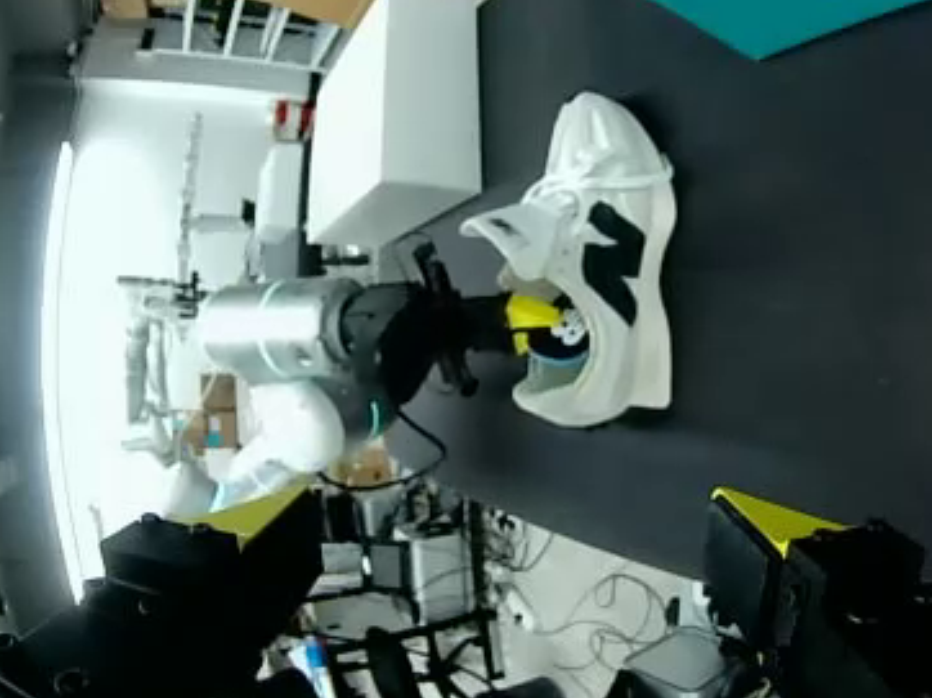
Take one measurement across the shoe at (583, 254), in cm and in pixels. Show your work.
Real size ≈ 23.4 cm
Edge pixels: (549, 147), (631, 405)
Apparent size = sqrt((631 - 549)^2 + (405 - 147)^2) = 271 px
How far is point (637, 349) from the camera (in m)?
0.423
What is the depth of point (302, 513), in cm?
10.3
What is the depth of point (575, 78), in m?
0.544
